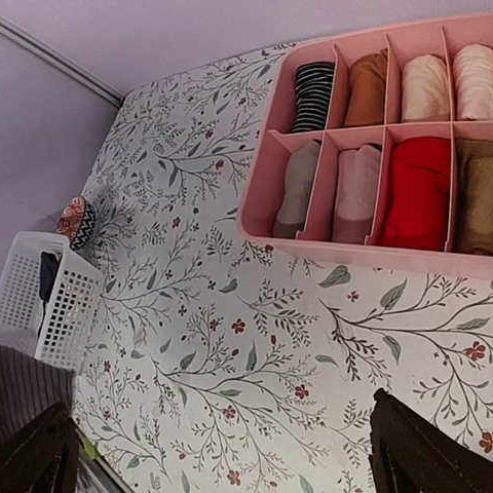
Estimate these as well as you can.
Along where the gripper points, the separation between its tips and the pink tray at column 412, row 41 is 10.5 inches.
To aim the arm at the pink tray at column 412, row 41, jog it 7.6 inches right and 6.1 inches up.
